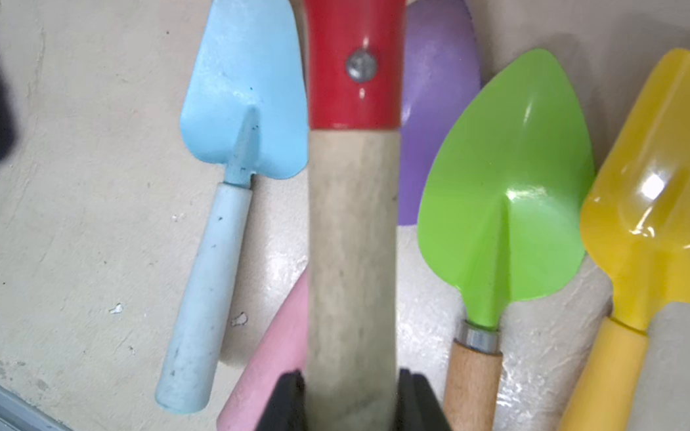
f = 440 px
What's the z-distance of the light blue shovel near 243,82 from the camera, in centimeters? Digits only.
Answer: 22.5
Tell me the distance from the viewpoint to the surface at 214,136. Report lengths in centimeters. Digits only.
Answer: 23.4
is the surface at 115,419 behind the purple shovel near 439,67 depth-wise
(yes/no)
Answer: Yes
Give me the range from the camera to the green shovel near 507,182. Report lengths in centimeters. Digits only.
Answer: 19.7
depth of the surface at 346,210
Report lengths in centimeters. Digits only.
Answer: 7.8
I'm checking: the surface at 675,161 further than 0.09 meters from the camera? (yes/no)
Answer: Yes
